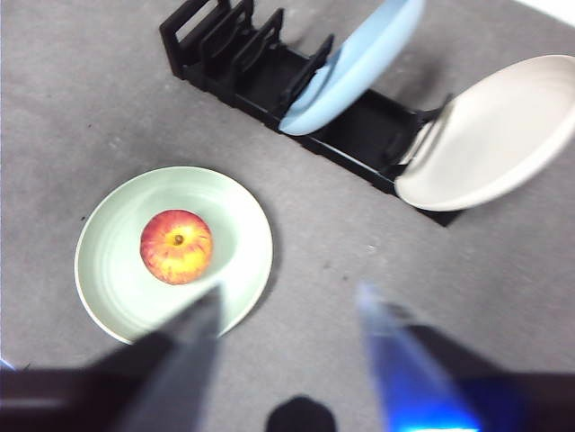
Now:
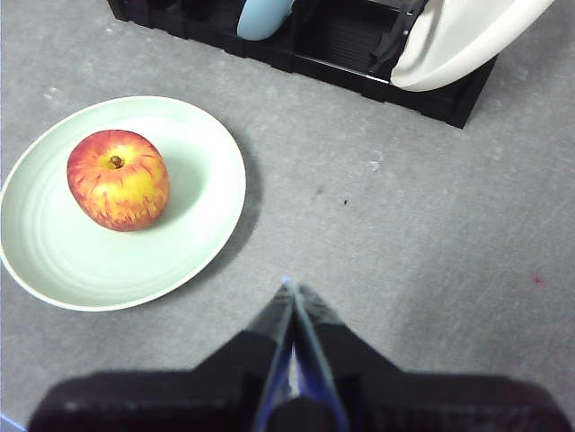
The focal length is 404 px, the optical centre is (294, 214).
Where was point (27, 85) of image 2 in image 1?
[95, 132]
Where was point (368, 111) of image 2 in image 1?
[374, 199]
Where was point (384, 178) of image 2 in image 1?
[378, 262]
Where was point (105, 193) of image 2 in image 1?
[170, 267]
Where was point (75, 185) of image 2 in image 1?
[148, 257]
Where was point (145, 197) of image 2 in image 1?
[197, 268]
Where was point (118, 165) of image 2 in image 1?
[180, 242]
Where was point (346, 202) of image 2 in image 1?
[345, 278]
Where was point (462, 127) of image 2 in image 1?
[446, 226]
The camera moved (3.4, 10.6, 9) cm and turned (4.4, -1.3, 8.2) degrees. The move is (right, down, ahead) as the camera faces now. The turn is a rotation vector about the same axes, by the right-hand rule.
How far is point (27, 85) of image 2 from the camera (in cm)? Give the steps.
Match in image 1: (95, 132)
Lens distortion: small
Without the rotation = (95, 132) rotated by (-4.4, 1.3, -8.2) degrees = (101, 192)
Disparity in y = 192 − 85 = 107 px
Pixels from centre = 192 − 214 = -22 px
Depth = (focal length × move down − pixels from centre × move ahead) ÷ disparity = (404 × 10.6 − (-22) × 9) ÷ 107 = (4282.4 − (-198)) ÷ 107 = 4480.4 ÷ 107 = 41.9 cm
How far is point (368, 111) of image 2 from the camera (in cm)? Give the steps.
Match in image 1: (374, 199)
Lens distortion: small
Without the rotation = (374, 199) rotated by (-4.4, 1.3, -8.2) degrees = (383, 218)
Disparity in y = 218 − 111 = 107 px
Pixels from centre = 218 − 214 = 4 px
Depth = (focal length × move down − pixels from centre × move ahead) ÷ disparity = (404 × 10.6 − 4 × 9) ÷ 107 = (4282.4 − 36) ÷ 107 = 4246.4 ÷ 107 = 39.7 cm
